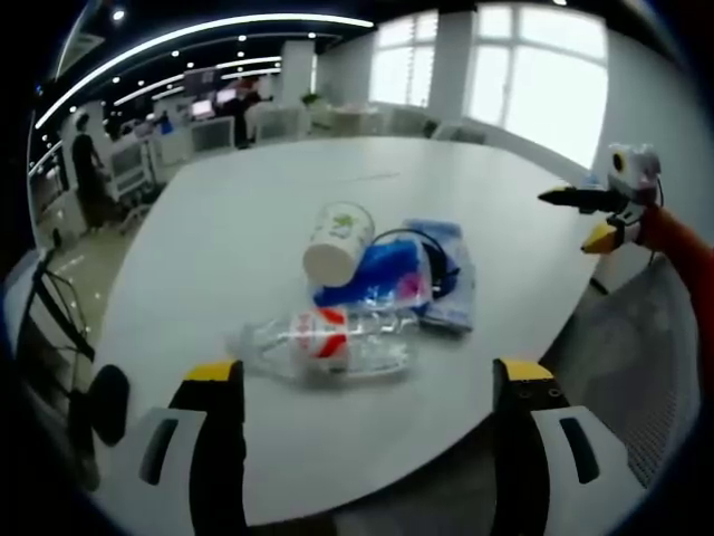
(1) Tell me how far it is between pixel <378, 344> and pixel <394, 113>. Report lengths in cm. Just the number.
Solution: 257.8
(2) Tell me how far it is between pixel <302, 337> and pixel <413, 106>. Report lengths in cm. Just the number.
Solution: 379.8
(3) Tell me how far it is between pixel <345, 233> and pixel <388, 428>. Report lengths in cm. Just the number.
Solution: 18.5
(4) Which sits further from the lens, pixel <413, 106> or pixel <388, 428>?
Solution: pixel <413, 106>
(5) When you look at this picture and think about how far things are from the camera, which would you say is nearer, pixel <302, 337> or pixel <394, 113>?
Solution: pixel <302, 337>
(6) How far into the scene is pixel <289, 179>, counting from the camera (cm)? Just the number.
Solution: 58.3
